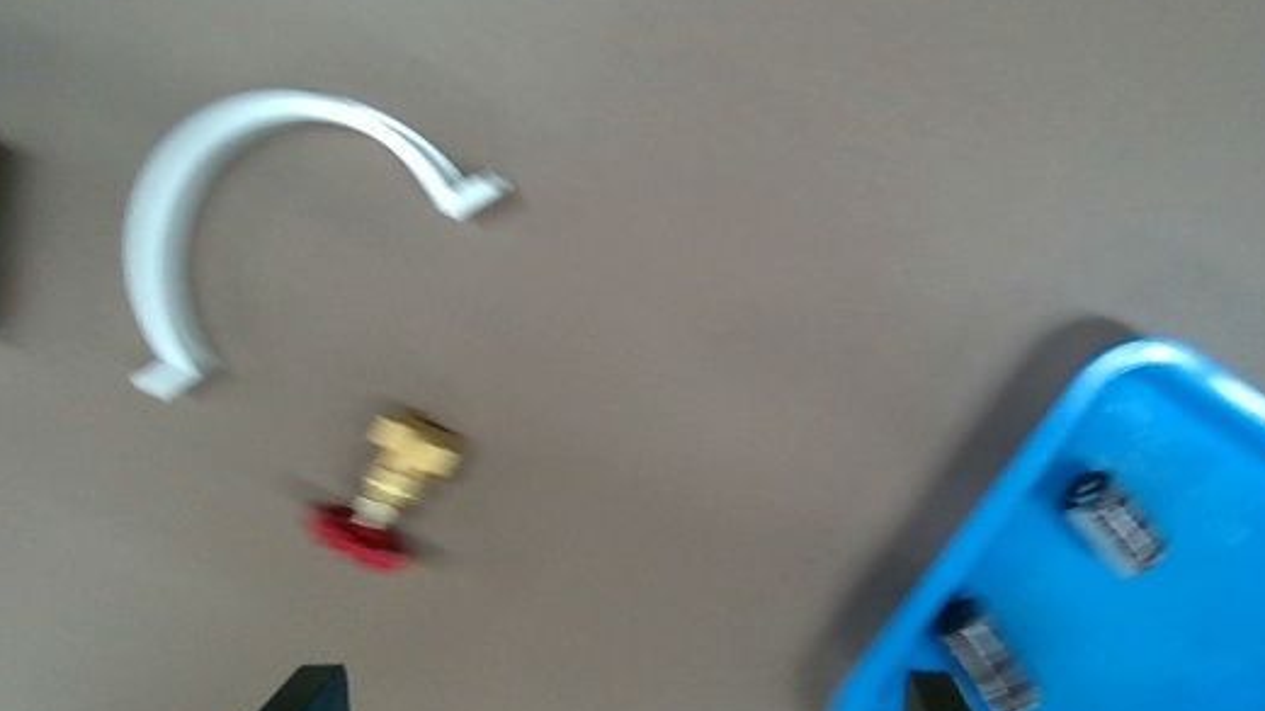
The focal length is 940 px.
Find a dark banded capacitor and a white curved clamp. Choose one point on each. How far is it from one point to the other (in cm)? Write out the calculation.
Dark banded capacitor: at (1101, 510), depth ≈ 44.8 cm
White curved clamp: at (178, 173), depth ≈ 43.2 cm
Gap across the image ≈ 46.1 cm
Depth gap = 44.8 - 43.2 = 1.6 cm
Total distance = sqrt(gap across the image^2 + depth gap^2) = sqrt(46.1^2 + 1.6^2) = 46.1 cm
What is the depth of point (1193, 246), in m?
0.447
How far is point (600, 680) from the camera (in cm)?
50.6
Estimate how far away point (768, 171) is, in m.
0.441
